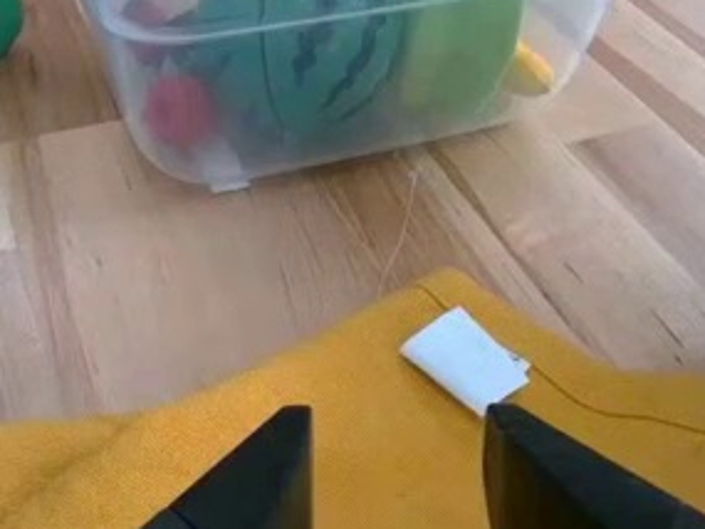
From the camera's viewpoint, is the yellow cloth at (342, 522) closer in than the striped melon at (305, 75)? yes
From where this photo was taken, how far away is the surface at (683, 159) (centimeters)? 28.4 cm
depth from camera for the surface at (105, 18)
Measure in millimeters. 200 mm
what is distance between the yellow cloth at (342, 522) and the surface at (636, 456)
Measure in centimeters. 6.7 cm
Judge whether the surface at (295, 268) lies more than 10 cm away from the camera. yes
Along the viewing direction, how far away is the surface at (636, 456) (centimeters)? 17.9 cm
